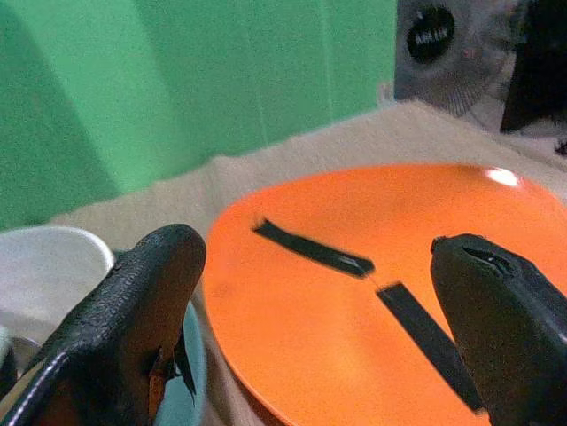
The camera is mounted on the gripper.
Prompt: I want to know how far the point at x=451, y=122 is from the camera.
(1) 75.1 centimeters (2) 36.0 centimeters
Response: (2) 36.0 centimeters

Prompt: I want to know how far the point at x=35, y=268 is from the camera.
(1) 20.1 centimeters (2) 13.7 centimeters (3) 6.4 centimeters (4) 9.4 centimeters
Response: (1) 20.1 centimeters

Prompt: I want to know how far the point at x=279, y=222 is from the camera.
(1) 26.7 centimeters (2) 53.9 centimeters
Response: (1) 26.7 centimeters

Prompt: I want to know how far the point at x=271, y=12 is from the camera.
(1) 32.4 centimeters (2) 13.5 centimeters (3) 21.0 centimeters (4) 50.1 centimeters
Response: (1) 32.4 centimeters

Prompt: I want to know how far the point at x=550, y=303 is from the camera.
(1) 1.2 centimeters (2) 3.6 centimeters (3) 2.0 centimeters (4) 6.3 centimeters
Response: (4) 6.3 centimeters

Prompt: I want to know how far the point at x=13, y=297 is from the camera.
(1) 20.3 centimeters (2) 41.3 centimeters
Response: (1) 20.3 centimeters

